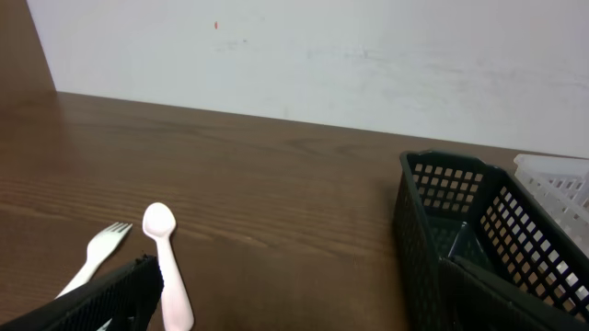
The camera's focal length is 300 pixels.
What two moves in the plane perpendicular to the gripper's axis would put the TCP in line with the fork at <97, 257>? left by 19.0 cm, down by 13.1 cm
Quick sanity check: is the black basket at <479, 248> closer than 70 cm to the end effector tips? yes
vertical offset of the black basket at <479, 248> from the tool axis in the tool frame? down by 16.8 cm
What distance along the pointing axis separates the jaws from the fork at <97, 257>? ~14.4 cm
